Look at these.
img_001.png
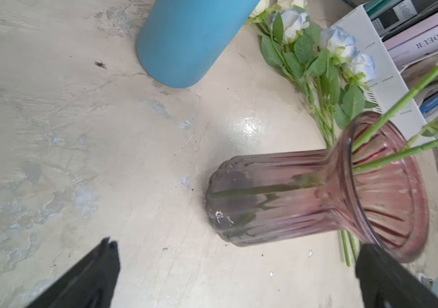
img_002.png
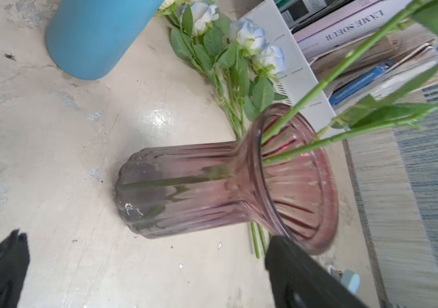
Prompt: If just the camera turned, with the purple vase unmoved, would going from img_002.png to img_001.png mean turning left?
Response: Yes

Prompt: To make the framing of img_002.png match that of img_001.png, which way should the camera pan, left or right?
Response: Left

